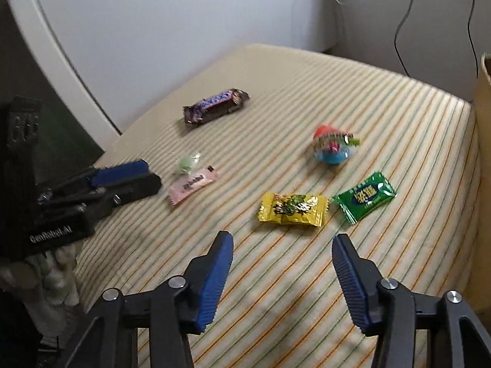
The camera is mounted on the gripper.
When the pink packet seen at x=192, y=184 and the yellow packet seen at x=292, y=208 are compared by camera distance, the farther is the pink packet.
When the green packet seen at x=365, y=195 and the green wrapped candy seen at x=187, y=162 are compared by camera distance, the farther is the green wrapped candy.
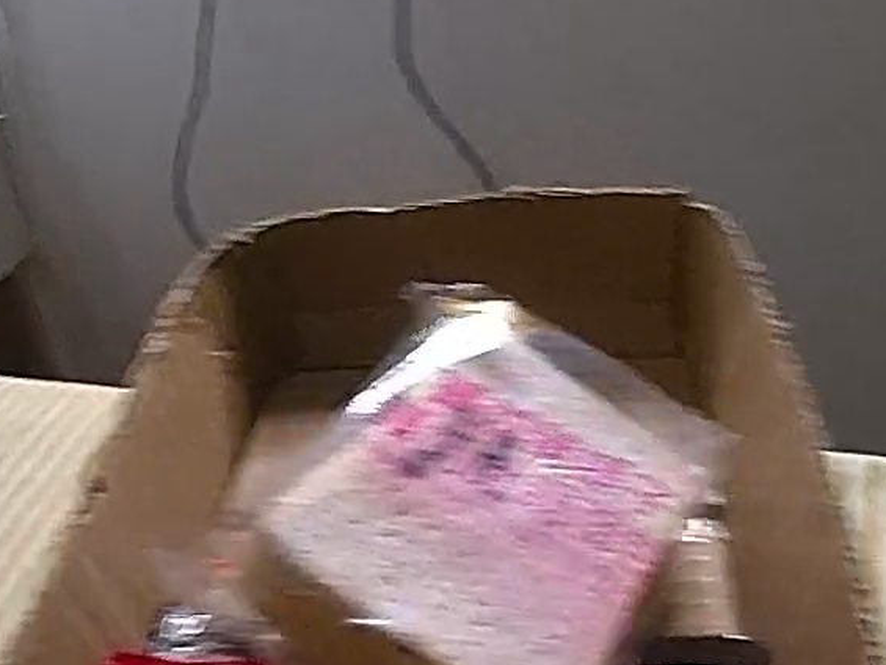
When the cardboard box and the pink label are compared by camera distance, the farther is the cardboard box.
